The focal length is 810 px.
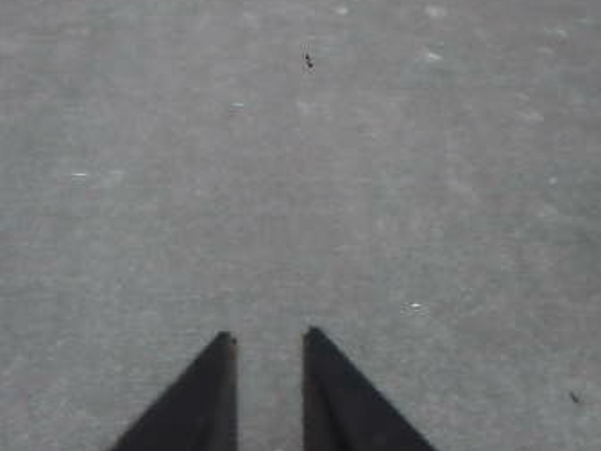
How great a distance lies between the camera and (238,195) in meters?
0.362

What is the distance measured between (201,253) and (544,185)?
0.551ft

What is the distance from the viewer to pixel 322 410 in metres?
0.099

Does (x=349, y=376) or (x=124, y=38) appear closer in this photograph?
(x=349, y=376)

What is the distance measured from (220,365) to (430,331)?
20.2 cm

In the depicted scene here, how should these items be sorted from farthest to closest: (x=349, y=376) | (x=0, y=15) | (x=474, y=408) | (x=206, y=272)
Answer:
(x=0, y=15), (x=206, y=272), (x=474, y=408), (x=349, y=376)

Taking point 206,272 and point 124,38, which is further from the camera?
point 124,38

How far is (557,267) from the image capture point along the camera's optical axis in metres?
0.337

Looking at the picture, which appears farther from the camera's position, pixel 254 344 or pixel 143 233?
pixel 143 233

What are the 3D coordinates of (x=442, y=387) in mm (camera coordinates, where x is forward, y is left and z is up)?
(282, -48, -54)

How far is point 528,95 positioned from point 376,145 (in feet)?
0.360

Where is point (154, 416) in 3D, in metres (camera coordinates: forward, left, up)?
(0.097, 0.017, -0.022)

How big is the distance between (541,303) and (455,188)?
7.8 cm

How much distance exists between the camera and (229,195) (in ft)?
1.186

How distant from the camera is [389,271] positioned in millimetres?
328

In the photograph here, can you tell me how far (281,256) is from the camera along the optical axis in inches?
13.02

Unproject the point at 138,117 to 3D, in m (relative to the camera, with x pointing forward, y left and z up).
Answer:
(0.411, 0.083, 0.055)

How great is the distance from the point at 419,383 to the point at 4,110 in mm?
256

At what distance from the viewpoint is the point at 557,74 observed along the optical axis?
0.483 m

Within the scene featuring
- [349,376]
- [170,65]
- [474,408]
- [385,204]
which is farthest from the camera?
[170,65]

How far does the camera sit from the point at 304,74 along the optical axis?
462 mm

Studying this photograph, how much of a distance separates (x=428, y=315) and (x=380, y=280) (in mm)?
25

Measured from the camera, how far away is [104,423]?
26.0cm
